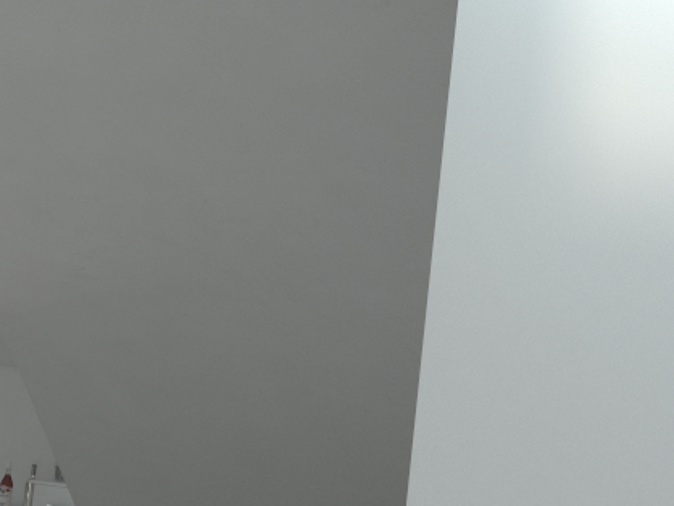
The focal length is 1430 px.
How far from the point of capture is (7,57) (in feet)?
19.8

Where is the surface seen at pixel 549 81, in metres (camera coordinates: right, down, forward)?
(0.50, -0.41, 3.42)

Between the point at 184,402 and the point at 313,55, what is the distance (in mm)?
2565

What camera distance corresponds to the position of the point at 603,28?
3.41 metres

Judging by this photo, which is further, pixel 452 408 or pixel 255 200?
pixel 255 200

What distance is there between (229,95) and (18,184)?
1264 mm

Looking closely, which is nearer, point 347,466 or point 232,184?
point 232,184

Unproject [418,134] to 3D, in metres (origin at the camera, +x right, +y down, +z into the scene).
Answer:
(0.33, -0.48, 5.88)

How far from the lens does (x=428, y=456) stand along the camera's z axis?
3.35m

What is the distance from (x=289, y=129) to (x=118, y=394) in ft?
7.55

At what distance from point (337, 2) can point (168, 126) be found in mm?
1056

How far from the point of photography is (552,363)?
10.9 ft

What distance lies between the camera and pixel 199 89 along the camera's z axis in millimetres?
5951

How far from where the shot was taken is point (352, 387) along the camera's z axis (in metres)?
7.19

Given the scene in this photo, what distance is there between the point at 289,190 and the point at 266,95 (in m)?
0.53

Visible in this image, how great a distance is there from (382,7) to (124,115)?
132cm

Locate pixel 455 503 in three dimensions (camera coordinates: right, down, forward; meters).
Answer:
(0.28, 0.59, 3.32)

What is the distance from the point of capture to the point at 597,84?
3.39 meters

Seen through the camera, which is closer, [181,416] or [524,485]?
[524,485]

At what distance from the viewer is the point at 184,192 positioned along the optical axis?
6.42 m

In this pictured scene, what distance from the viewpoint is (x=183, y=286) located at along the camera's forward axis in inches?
271

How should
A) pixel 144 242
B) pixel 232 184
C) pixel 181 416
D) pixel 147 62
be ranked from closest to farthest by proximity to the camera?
pixel 147 62
pixel 232 184
pixel 144 242
pixel 181 416

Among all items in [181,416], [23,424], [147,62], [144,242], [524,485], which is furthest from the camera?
[23,424]
